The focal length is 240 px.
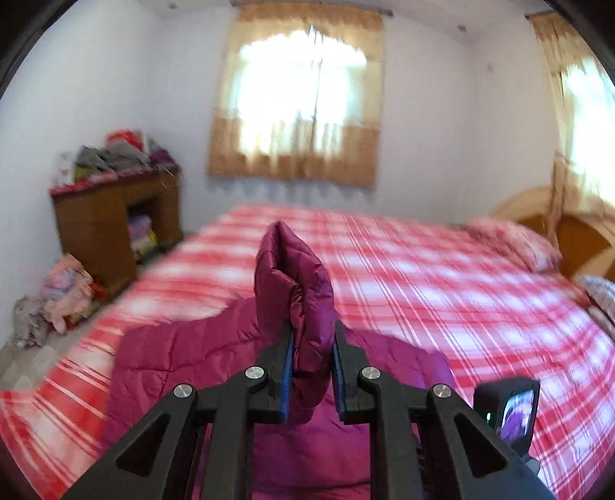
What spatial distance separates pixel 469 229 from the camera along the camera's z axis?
115.4 cm

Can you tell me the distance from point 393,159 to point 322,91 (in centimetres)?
85.9

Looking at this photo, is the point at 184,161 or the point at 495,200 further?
the point at 184,161

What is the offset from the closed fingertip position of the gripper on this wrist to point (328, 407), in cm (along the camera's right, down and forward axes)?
(2.3, 13.1, 10.7)

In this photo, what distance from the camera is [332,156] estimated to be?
182.7cm

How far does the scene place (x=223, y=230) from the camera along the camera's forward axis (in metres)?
0.819

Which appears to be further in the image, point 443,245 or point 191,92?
point 191,92

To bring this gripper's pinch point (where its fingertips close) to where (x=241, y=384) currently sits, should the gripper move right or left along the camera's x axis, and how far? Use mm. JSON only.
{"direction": "left", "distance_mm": 21}

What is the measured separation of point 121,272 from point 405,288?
5.434ft

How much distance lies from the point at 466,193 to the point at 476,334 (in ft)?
6.709

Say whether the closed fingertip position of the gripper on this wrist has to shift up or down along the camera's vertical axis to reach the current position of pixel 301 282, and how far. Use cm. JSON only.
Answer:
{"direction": "up", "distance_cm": 2.6}

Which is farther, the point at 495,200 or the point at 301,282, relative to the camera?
the point at 495,200

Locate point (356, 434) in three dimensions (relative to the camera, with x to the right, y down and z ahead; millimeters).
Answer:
(53, 189, 210)

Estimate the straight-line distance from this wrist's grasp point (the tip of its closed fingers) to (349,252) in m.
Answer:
0.626

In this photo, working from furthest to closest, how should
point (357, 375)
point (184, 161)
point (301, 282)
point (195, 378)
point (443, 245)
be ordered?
point (184, 161) → point (443, 245) → point (195, 378) → point (301, 282) → point (357, 375)

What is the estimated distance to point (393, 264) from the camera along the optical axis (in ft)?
2.285

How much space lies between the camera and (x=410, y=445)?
0.134ft

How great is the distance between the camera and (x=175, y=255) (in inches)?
23.44

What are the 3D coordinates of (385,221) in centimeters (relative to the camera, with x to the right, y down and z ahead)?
(41.8, -23.5, 122.3)

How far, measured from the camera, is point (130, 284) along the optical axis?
133.5 cm

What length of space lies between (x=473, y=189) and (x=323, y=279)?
7.720 ft

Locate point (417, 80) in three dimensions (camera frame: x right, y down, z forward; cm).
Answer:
(99.7, -168.5, 149.9)

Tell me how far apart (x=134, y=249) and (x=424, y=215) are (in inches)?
101.20

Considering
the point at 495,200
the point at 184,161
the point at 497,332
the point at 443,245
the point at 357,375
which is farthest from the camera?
the point at 184,161

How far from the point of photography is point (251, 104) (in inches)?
63.67

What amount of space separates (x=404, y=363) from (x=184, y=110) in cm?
242.5

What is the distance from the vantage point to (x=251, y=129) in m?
1.718
